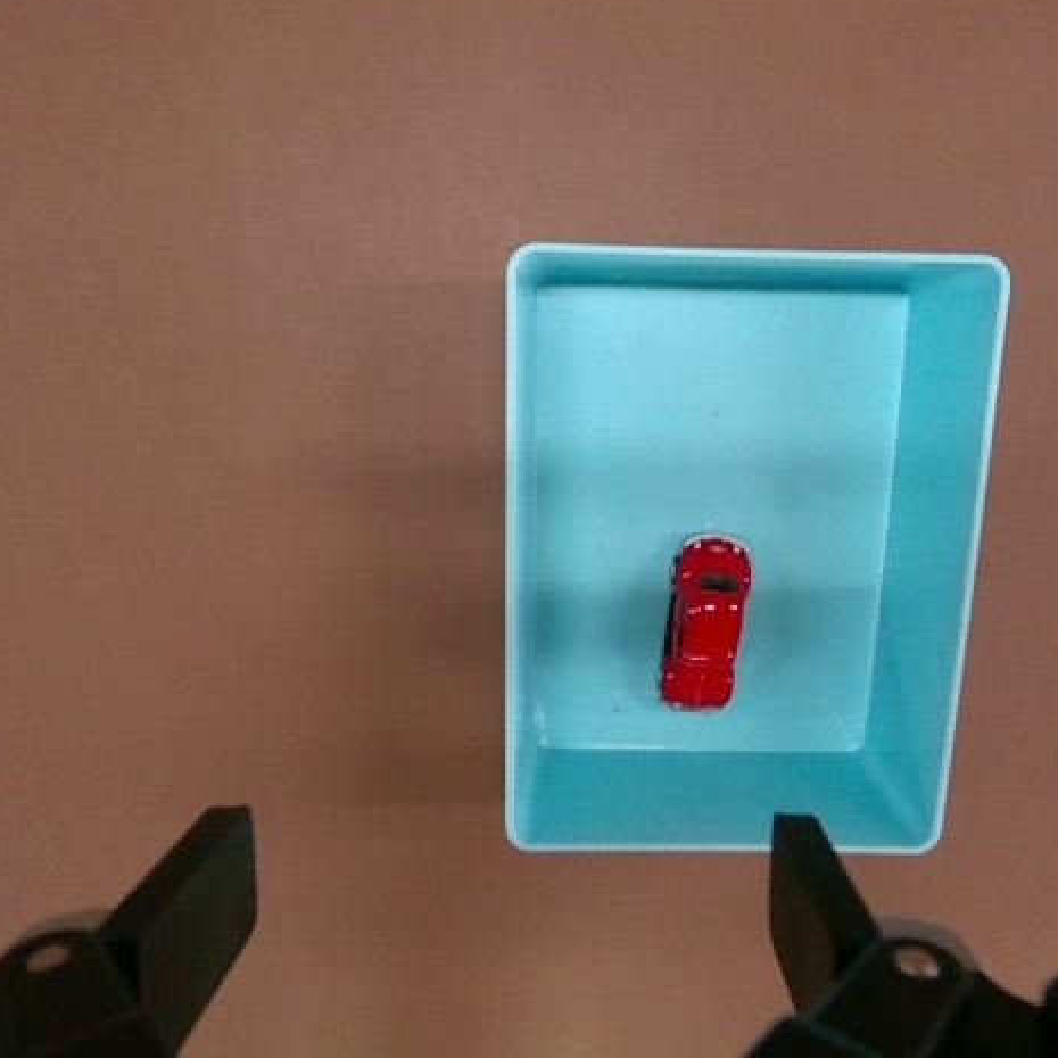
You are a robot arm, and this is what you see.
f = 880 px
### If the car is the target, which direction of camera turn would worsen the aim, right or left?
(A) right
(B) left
B

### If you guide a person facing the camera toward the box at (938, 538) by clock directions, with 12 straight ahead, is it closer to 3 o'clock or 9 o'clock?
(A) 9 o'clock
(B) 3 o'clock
A

